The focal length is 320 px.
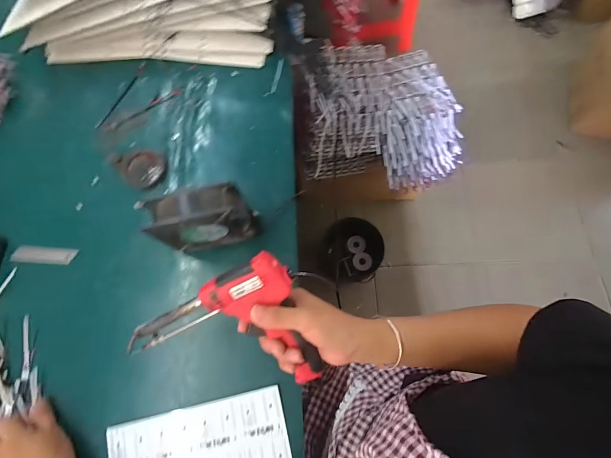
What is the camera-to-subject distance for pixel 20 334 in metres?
0.458

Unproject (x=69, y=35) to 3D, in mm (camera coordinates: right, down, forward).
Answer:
(-405, -333, 553)

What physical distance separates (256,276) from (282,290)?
0.030 m

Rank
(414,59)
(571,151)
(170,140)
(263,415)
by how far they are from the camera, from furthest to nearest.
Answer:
1. (571,151)
2. (414,59)
3. (170,140)
4. (263,415)

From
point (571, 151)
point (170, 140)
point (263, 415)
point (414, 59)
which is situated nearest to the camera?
point (263, 415)

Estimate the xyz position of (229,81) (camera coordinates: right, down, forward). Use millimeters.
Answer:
(-136, -265, 578)

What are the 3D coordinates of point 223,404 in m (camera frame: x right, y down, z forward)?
(-0.106, 0.229, 0.419)

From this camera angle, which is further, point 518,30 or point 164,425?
point 518,30

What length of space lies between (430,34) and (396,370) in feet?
5.811

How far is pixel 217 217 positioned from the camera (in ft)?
1.313

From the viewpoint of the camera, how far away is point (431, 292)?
1.157m

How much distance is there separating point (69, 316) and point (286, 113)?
45.9cm

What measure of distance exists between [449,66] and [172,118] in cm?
161.8

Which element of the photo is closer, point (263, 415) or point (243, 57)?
point (263, 415)

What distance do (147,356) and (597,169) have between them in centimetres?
168.5

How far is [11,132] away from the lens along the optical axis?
0.552 metres

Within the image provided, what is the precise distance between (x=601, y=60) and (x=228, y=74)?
1.359 metres

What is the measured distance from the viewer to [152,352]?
45.4 centimetres

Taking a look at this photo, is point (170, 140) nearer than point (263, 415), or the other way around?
point (263, 415)

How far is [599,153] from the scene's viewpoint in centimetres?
128.7

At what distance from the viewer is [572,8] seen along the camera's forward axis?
1.475m

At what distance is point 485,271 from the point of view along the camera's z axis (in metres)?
1.141

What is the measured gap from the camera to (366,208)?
46.70 inches
